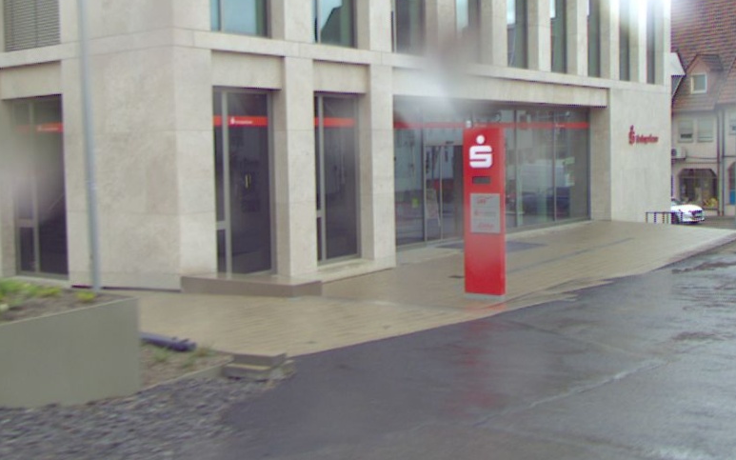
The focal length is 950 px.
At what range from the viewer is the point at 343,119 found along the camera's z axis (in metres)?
18.5

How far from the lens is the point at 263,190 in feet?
54.1

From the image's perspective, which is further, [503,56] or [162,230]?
[503,56]

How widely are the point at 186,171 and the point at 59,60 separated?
3.44 metres

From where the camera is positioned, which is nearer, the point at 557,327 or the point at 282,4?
the point at 557,327

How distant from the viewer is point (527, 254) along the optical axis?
21.5m

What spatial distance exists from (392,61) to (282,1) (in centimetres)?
361

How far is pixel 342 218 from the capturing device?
734 inches

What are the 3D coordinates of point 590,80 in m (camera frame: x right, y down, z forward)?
(6.41, -4.22, 28.45)

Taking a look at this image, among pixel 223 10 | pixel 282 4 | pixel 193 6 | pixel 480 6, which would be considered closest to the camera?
pixel 193 6

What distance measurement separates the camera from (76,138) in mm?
15474

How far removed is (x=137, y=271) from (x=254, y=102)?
3.52 m

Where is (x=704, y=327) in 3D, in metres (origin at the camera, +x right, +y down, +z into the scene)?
(3.48, 0.98, 10.43)

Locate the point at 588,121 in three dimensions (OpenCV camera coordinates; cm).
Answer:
(680, -328, 3047)

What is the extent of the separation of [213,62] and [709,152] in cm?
5177

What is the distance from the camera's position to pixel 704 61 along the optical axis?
201 ft

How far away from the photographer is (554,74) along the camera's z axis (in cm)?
2628

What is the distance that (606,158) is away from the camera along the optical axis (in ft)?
100

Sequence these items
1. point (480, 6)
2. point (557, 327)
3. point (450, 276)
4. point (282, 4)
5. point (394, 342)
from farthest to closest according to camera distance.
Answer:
point (480, 6) > point (450, 276) > point (282, 4) > point (557, 327) > point (394, 342)

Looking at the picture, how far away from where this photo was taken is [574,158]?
31196 millimetres

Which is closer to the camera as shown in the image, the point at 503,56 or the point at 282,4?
the point at 282,4

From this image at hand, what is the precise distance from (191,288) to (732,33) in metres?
56.1

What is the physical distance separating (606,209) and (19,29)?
65.4ft
